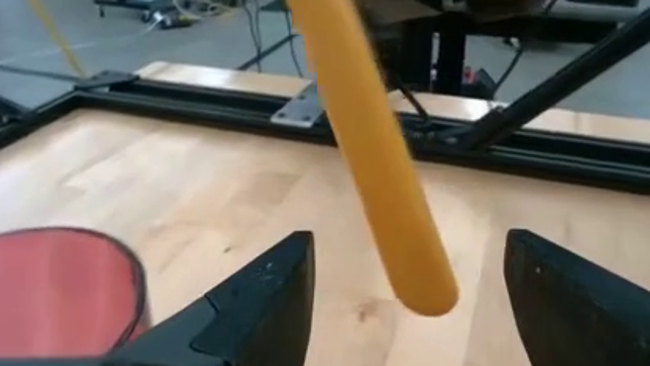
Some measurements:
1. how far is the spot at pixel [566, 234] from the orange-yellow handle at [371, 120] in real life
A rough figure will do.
About 37 centimeters
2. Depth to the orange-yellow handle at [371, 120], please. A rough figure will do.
About 11 centimeters
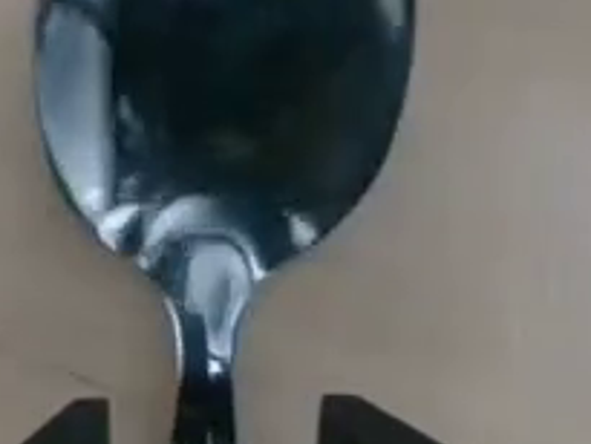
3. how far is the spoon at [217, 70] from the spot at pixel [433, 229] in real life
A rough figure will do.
About 4 centimeters
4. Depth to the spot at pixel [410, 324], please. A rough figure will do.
About 12 centimeters
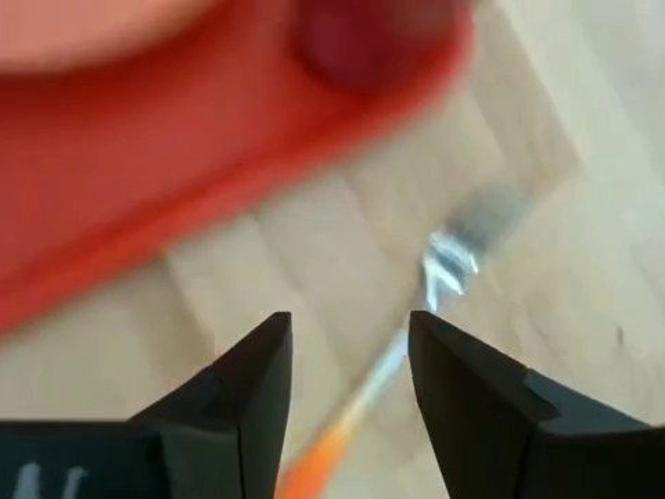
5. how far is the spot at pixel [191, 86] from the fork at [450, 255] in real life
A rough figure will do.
About 15 centimeters
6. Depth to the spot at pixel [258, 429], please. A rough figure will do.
About 7 centimeters
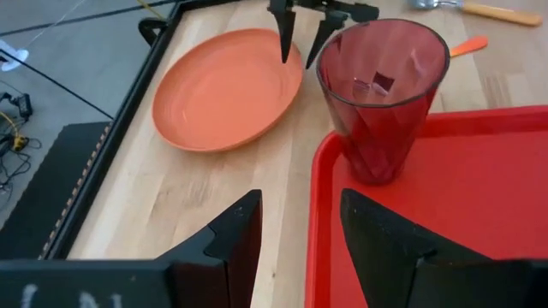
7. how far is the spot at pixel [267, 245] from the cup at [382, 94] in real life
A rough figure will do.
About 20 centimeters
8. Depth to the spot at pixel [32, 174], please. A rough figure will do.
About 199 centimeters
